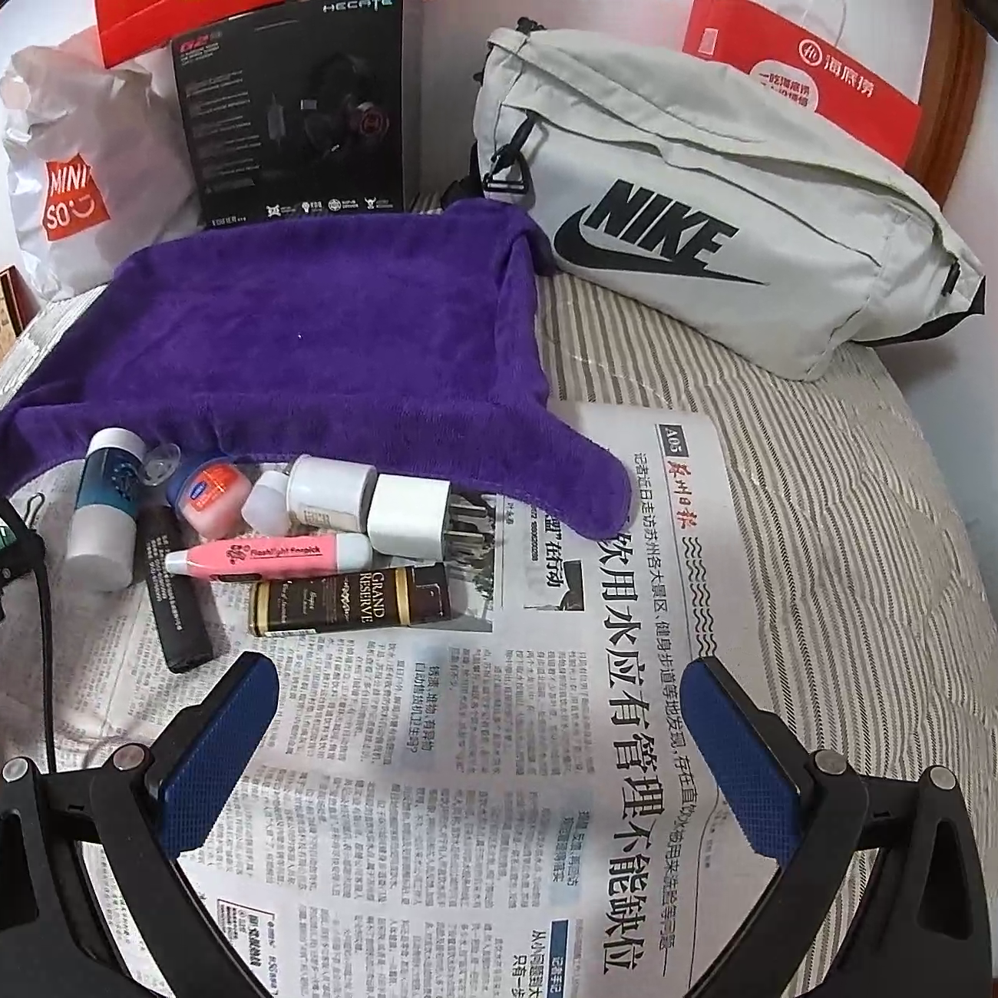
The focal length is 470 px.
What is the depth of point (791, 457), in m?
0.23
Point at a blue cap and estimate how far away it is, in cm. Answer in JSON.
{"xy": [209, 491], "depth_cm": 18.2}
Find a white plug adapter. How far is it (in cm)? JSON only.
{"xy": [411, 514], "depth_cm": 17.5}
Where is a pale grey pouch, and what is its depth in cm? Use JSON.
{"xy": [715, 206], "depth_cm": 21.0}
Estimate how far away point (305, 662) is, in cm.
16.7
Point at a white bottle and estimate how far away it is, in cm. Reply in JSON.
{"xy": [328, 491], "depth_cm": 17.7}
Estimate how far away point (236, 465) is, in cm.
20.3
